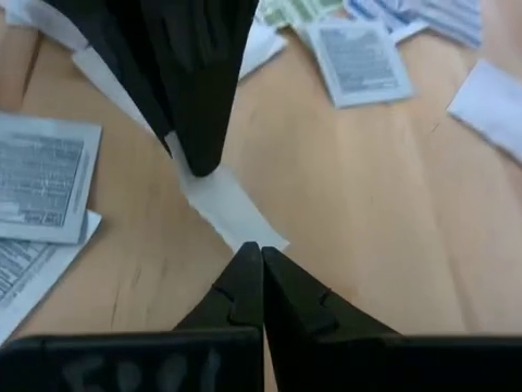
Would the gripper have to move left to line up with the blue-striped white packet at pixel (399,20)?
Answer: no
Would the gripper fingertips overshoot the blue-striped white packet at pixel (399,20) given a forward move of 7 centimetres?
Answer: no
